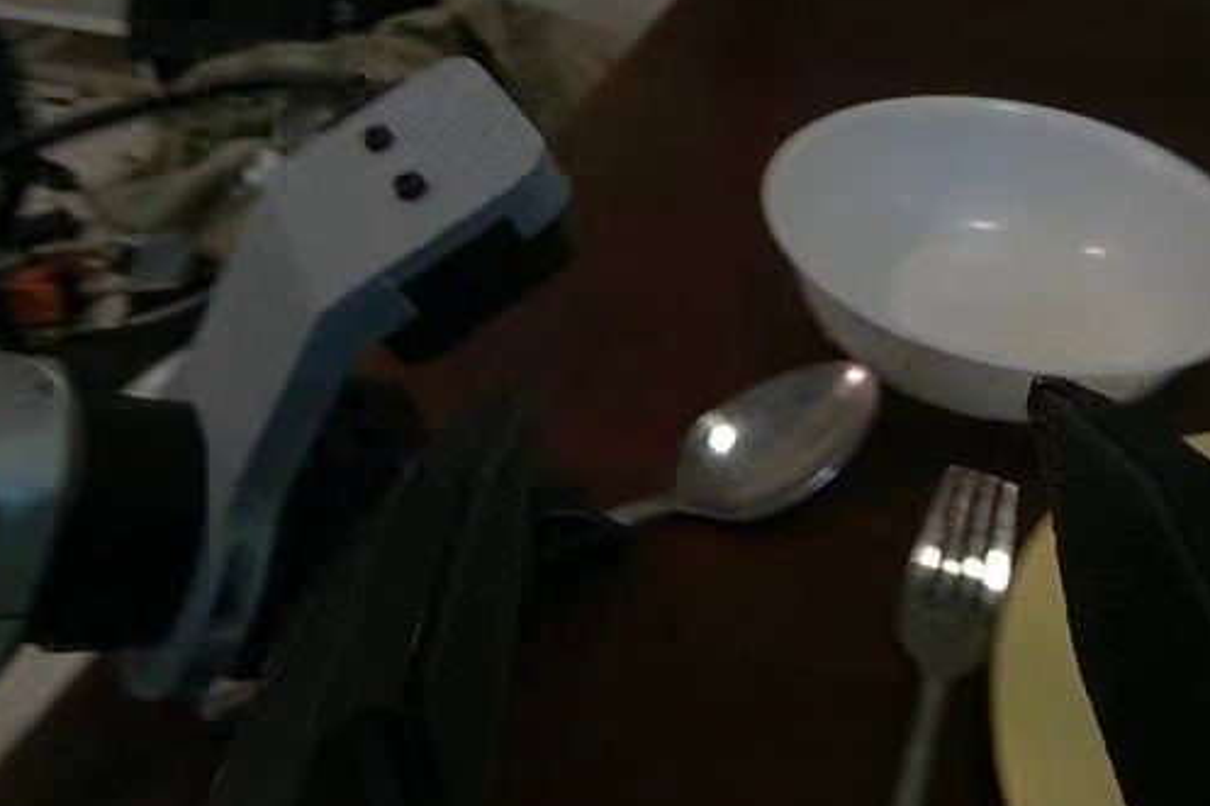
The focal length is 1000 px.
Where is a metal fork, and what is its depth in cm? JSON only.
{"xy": [960, 558], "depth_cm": 25.5}
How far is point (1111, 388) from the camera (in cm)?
26.1
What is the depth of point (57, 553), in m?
0.184
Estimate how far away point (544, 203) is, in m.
0.173
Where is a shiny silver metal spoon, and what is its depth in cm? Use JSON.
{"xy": [777, 444], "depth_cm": 27.7}
